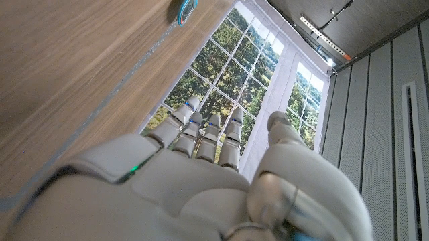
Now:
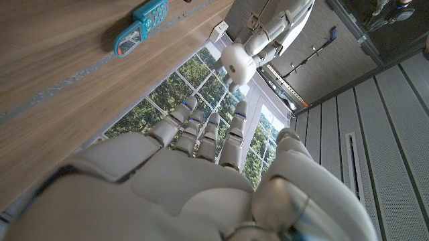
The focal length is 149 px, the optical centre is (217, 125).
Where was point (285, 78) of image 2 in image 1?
[322, 30]
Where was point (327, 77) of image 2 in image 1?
[380, 18]
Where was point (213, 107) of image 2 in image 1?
[248, 70]
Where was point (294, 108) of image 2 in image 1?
[333, 64]
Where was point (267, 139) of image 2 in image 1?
[305, 98]
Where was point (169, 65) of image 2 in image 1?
[204, 34]
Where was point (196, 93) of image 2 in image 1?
[231, 58]
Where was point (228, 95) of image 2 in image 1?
[262, 56]
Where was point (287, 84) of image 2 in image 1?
[325, 36]
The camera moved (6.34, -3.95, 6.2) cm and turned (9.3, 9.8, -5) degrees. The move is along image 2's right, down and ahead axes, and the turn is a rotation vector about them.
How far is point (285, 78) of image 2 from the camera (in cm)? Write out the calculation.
Match in image 1: (322, 30)
Lens distortion: small, but non-square pixels can throw off triangulation
Depth ≈ 211.9 cm
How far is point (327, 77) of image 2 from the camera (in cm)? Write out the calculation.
Match in image 1: (380, 18)
Lens distortion: small, but non-square pixels can throw off triangulation
Depth ≈ 186.5 cm
